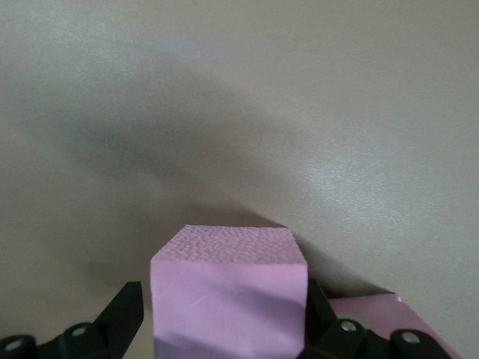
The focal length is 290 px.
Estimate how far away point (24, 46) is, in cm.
15.7
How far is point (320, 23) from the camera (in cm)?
14.9
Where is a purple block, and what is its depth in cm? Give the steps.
Location: (230, 284)
Opposite edges: (152, 292), (306, 292)
Span in the image = 306 − 152 = 154 px
Actual span ≈ 5.5 cm
Distance = focal length × actual span ÷ span in the image = 290 × 5.5 ÷ 154 = 10.4 cm
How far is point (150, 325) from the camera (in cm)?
16.9
